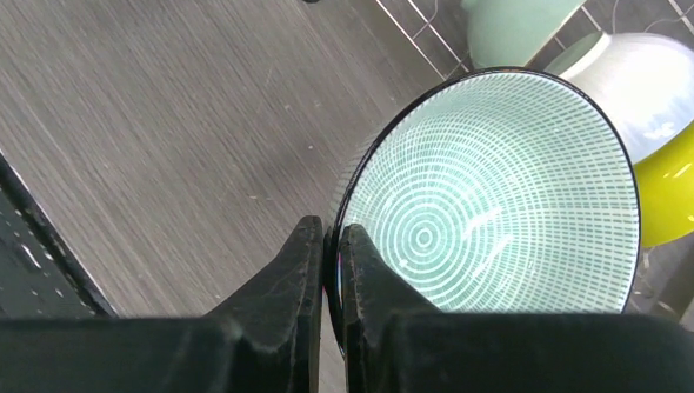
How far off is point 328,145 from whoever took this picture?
The camera is 0.382 m from point 328,145.
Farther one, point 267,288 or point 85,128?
My answer is point 85,128.
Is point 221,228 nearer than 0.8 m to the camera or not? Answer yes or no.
yes
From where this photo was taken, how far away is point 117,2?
Close to 0.338 m.
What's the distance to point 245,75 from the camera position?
It's roughly 0.364 m from the lens.
